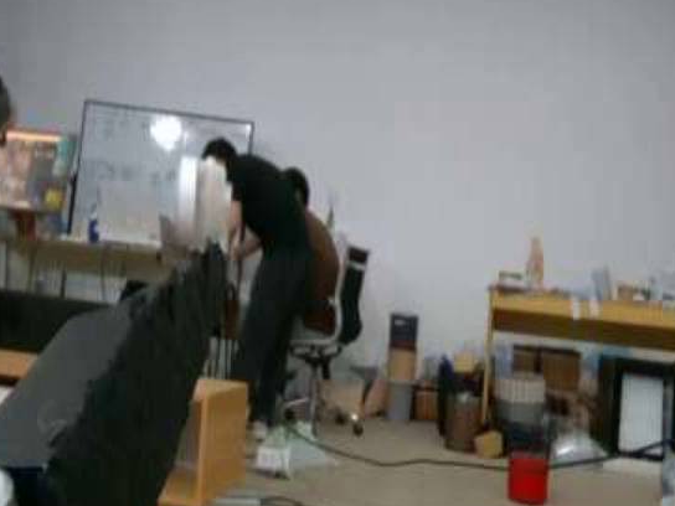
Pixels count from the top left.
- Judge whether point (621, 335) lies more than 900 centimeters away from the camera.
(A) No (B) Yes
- A
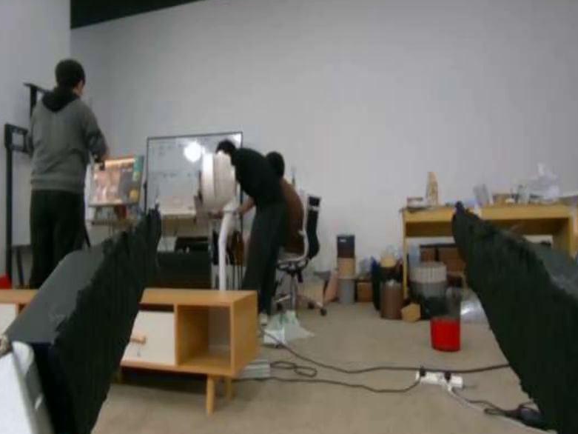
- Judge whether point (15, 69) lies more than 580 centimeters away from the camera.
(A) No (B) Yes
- A
